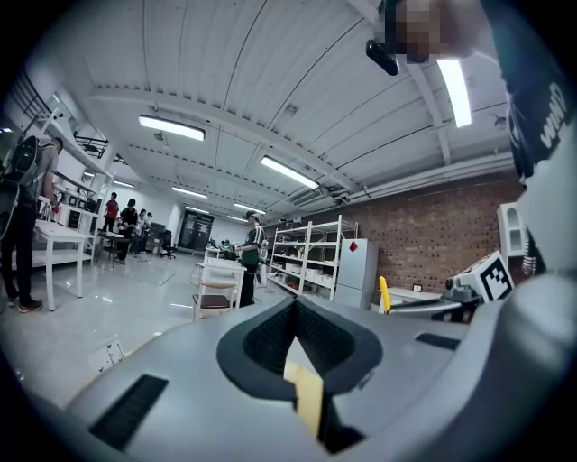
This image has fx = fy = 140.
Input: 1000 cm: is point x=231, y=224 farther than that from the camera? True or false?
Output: false
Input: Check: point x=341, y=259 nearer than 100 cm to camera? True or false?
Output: false
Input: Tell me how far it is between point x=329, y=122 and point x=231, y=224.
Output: Somewhere around 454 cm.
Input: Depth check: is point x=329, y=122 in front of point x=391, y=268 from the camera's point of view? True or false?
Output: true
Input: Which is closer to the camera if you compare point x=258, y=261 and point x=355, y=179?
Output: Point x=258, y=261 is closer to the camera.
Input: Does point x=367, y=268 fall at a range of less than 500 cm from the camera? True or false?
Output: true
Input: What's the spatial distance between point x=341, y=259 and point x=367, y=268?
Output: I get 53 cm.
